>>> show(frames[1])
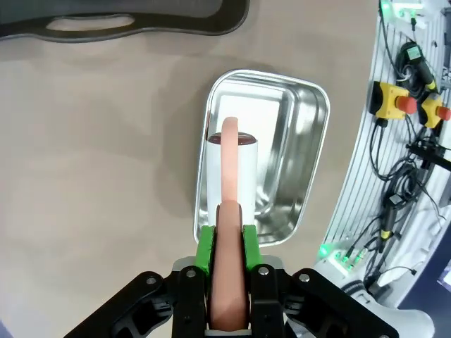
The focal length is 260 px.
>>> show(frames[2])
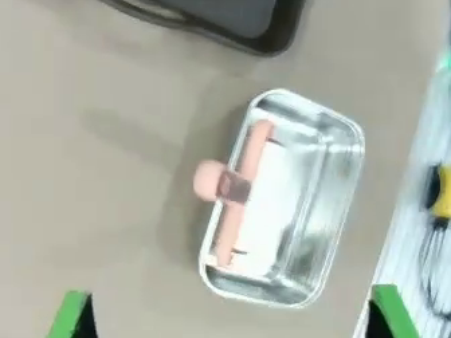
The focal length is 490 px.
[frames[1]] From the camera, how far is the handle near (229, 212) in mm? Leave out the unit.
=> 152
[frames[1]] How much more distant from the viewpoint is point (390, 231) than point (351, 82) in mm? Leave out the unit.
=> 381
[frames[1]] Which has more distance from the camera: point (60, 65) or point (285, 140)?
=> point (285, 140)
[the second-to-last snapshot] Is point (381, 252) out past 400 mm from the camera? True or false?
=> true
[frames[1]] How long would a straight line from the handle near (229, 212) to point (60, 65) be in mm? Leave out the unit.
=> 207
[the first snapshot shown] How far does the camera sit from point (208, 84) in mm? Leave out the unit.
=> 249
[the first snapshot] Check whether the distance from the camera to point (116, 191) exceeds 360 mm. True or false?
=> false
